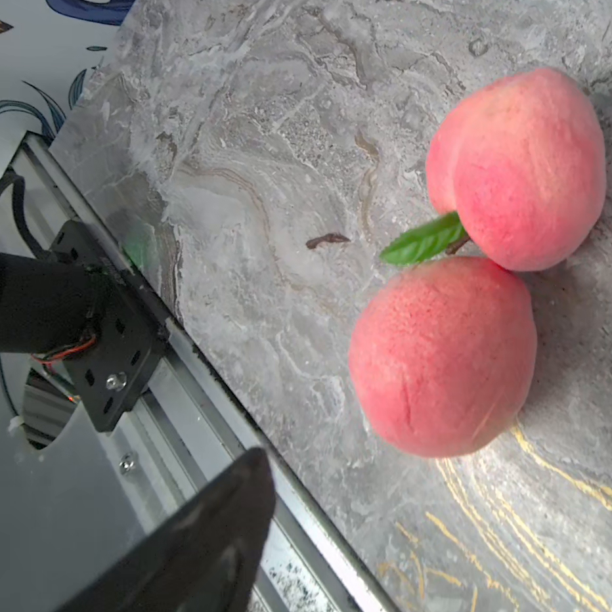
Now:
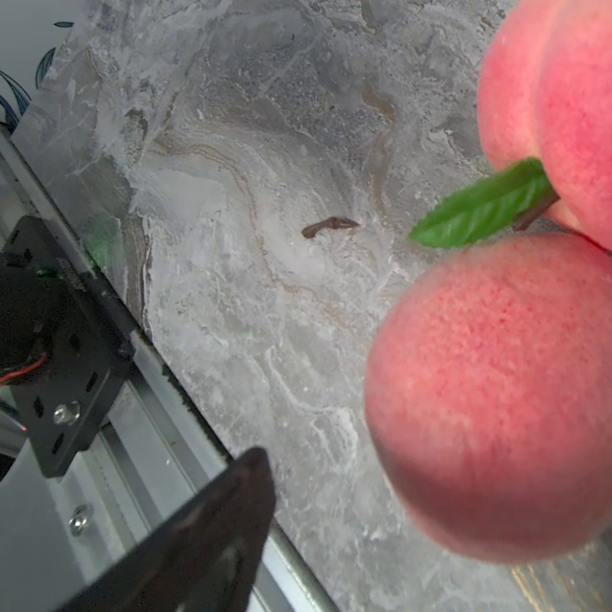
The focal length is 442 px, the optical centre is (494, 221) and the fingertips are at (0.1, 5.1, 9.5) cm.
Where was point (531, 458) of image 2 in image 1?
[440, 388]
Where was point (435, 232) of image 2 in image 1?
[397, 254]
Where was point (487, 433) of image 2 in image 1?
[415, 373]
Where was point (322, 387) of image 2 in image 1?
[319, 361]
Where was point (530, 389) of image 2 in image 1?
[440, 348]
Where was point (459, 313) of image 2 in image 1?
[404, 305]
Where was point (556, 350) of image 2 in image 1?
[457, 328]
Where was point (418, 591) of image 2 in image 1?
[384, 500]
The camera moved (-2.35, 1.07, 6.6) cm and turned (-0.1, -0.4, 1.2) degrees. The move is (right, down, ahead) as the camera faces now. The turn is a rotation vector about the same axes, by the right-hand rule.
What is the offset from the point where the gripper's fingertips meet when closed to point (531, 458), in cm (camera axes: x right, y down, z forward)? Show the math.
In image 1: (440, 388)
Lens distortion: small
Corrected for the turn = (440, 388) rotated by (0.1, 0.4, -1.2) degrees = (447, 388)
Shift in x = 447 − 531 = -84 px
Pixels from centre = 447 − 494 = -47 px
Depth = (focal length × move right − pixels from centre × move ahead) ÷ shift = (442 × (-2.35) − (-47) × 6.6) ÷ (-84) = (-1038.7 − (-310.2)) ÷ (-84) = -728.5 ÷ (-84) = 8.7 cm
Right of the camera ≈ 0.7 cm
Down from the camera ≈ 4.4 cm
From the fingertips = (right, down, depth) − fingertips = (0.7, 4.4, 8.7) − (0.1, 5.1, 9.5) = (0.6, -0.7, -0.8) cm
Between the fingers? yes
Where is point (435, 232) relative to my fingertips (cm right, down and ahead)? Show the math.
In image 1: (397, 254)
Lens distortion: small
Corrected for the turn = (397, 254) rotated by (0.1, 0.4, -1.2) degrees = (401, 255)
Shift in x = 401 − 435 = -34 px
Pixels from centre = 401 − 494 = -93 px
Depth = (focal length × move right − pixels from centre × move ahead) ÷ shift = (442 × (-2.35) − (-93) × 6.6) ÷ (-34) = (-1038.7 − (-613.8)) ÷ (-34) = -424.9 ÷ (-34) = 12.5 cm
Right of the camera = (x − centre x) × depth ÷ focal length = (435 − 494) × 12.5 ÷ 442 = -1.7 cm
Down from the camera = (y − centre y) × depth ÷ focal length = (232 − 221) × 12.5 ÷ 442 = 0.3 cm
From the fingertips = (right, down, depth) − fingertips = (-1.7, 0.3, 12.5) − (0.1, 5.1, 9.5) = (-1.8, -4.8, 3.0) cm
Between the fingers? no
